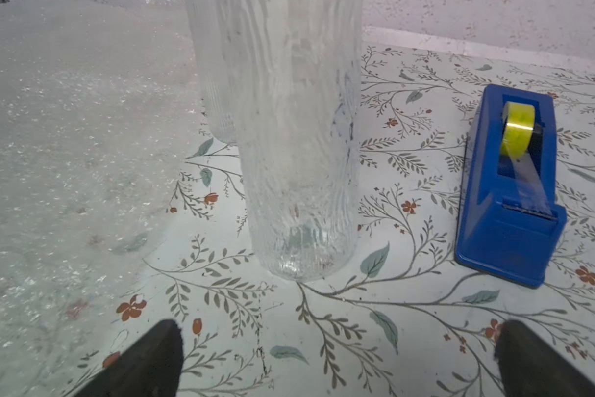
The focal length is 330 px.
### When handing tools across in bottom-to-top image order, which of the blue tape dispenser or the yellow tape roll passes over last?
the yellow tape roll

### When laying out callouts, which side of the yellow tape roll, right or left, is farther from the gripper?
right

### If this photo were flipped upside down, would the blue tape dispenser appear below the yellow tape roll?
no

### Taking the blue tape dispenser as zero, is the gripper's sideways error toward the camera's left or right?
left

